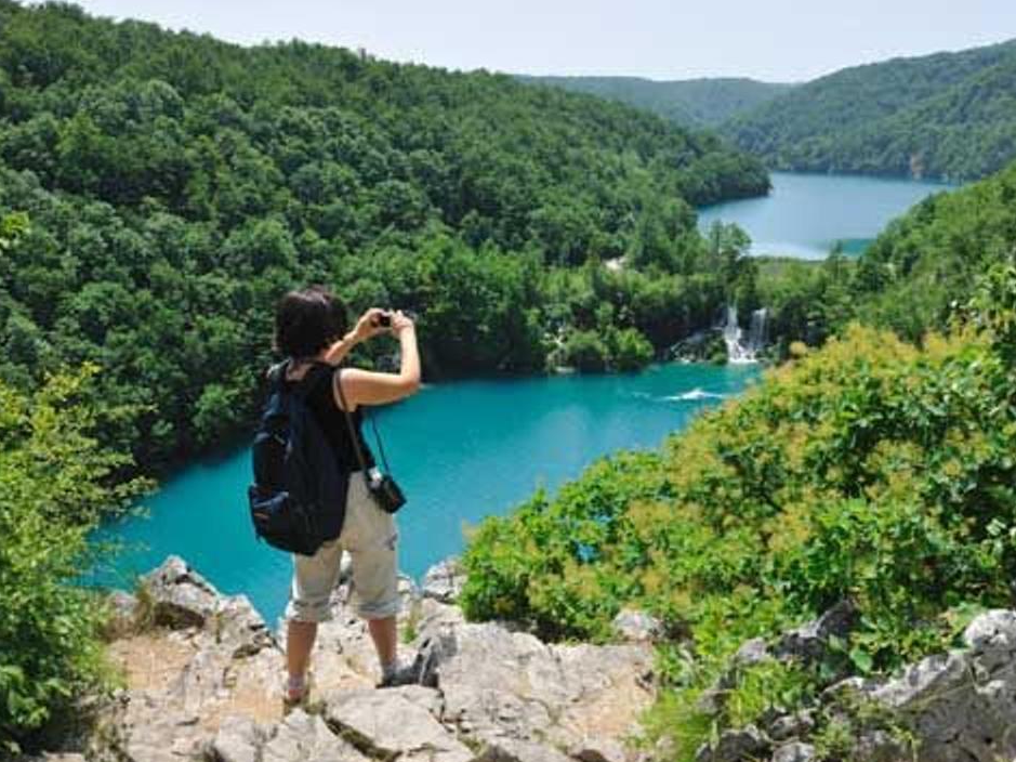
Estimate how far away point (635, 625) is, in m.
6.34
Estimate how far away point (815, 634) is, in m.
3.57
